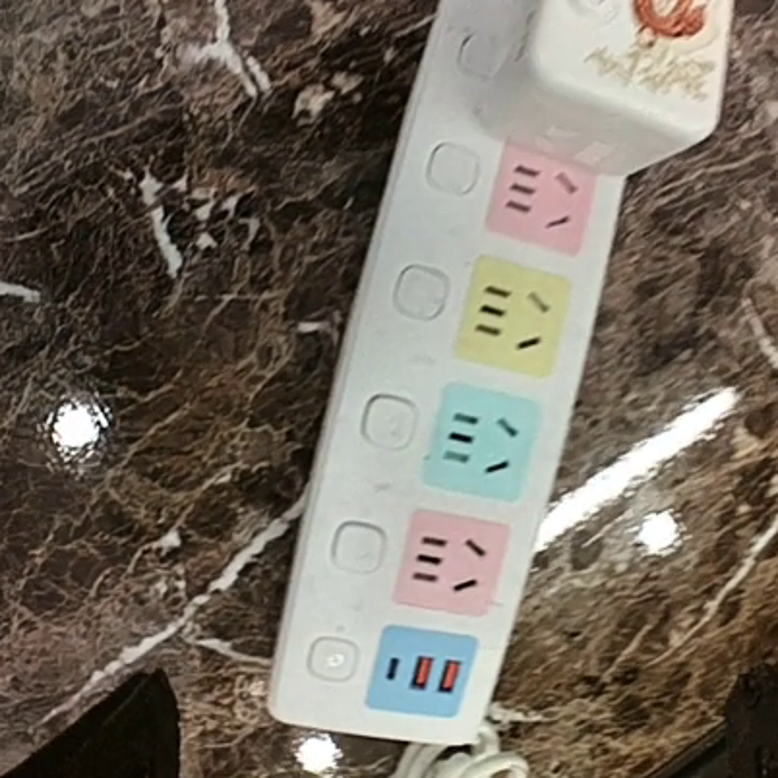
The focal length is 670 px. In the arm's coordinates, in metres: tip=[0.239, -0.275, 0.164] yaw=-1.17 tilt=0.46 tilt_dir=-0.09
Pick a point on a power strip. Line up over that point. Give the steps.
Power strip: pixel (473, 316)
Where the gripper would land: (373, 532)
Error right in the image ≈ 0.033 m
Error up in the image ≈ 0.068 m
Image right, in the arm's axes = (cos(yaw), sin(yaw)) = (cos(-1.17), sin(-1.17)) = (0.390, -0.921)
Image up, in the arm's axes = (-sin(yaw), cos(yaw)) = (0.921, 0.390)
Move = error right × image right + error up × image up = 0.033 × (0.390, -0.921) + 0.068 × (0.921, 0.390) = (0.075, -0.004) m
Target = tip + move = (0.239, -0.275) + (0.075, -0.004) = (0.314, -0.279) m
Length of the move = √(0.075² + (-0.004)²) = 0.075 m
Lined up before moving (within 0.02 m)? 0.075 ≥ 0.02, so no
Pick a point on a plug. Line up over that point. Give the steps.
Plug: pixel (606, 84)
Where the gripper would land: (373, 532)
Error right in the image ≈ 0.054 m
Error up in the image ≈ 0.125 m
Image right, in the arm's axes = (cos(yaw), sin(yaw)) = (cos(-1.17), sin(-1.17)) = (0.390, -0.921)
Image up, in the arm's axes = (-sin(yaw), cos(yaw)) = (0.921, 0.390)
Move = error right × image right + error up × image up = 0.054 × (0.390, -0.921) + 0.125 × (0.921, 0.390) = (0.136, -0.001) m
Target = tip + move = (0.239, -0.275) + (0.136, -0.001) = (0.375, -0.276) m
Length of the move = √(0.136² + (-0.001)²) = 0.136 m
Lined up before moving (within 0.02 m)? 0.136 ≥ 0.02, so no
